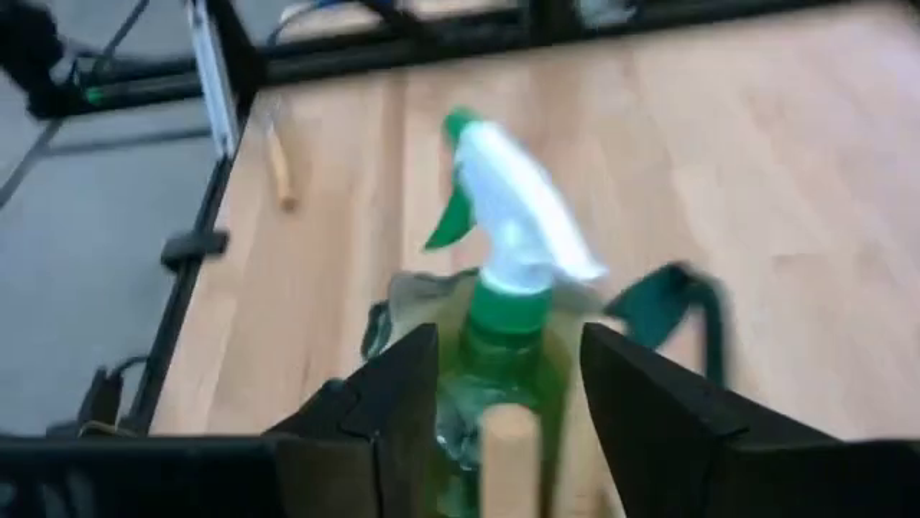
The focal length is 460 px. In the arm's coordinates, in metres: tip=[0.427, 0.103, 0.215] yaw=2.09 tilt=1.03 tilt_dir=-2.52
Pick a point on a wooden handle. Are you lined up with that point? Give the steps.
Wooden handle: pixel (502, 446)
Spot straight below the gripper: (527, 430)
Offset right in the picture ~ -0.010 m
Offset up in the picture ~ -0.005 m
Picture right, in the arm's axes = (cos(yaw), sin(yaw)) = (cos(2.09), sin(2.09)) = (-0.496, 0.868)
Picture up, in the arm's axes = (-sin(yaw), cos(yaw)) = (-0.868, -0.496)
Move = offset right * picture right + offset up * picture up = -0.010 * (-0.496, 0.868) + (-0.005) * (-0.868, -0.496) = (0.009, -0.006) m
Target = tip + move = (0.427, 0.103) + (0.009, -0.006) = (0.436, 0.097) m
Length of the move = sqrt(0.009**2 + (-0.006)**2) = 0.011 m
Lined up (within 0.02 m)? 0.011 < 0.02, so yes
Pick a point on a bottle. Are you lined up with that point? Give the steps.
Bottle: pixel (512, 246)
Spot straight below the gripper: (527, 430)
Offset right in the picture ~ 0.001 m
Offset up in the picture ~ 0.057 m
Picture right, in the arm's axes = (cos(yaw), sin(yaw)) = (cos(2.09), sin(2.09)) = (-0.496, 0.868)
Picture up, in the arm's axes = (-sin(yaw), cos(yaw)) = (-0.868, -0.496)
Move = offset right * picture right + offset up * picture up = 0.001 * (-0.496, 0.868) + 0.057 * (-0.868, -0.496) = (-0.050, -0.027) m
Target = tip + move = (0.427, 0.103) + (-0.050, -0.027) = (0.377, 0.076) m
Length of the move = sqrt((-0.050)**2 + (-0.027)**2) = 0.057 m
Lined up (within 0.02 m)? 0.057 >= 0.02, so no
